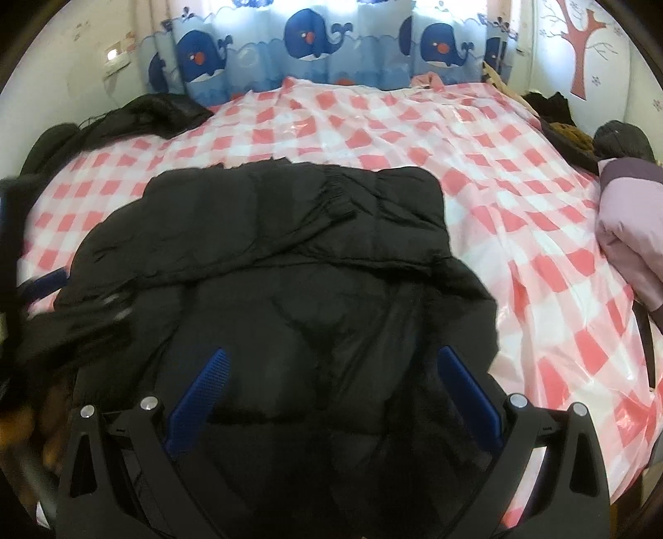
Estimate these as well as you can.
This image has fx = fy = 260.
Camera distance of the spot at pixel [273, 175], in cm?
Roughly 34.7 centimetres from the viewpoint.

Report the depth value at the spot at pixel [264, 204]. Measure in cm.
Approximately 31.1 centimetres.

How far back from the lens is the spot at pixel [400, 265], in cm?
21.6 centimetres, roughly.

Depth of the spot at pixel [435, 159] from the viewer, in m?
The depth is 0.435 metres.

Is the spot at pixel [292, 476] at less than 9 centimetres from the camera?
no

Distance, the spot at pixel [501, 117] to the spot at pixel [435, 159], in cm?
Around 46.1 centimetres.

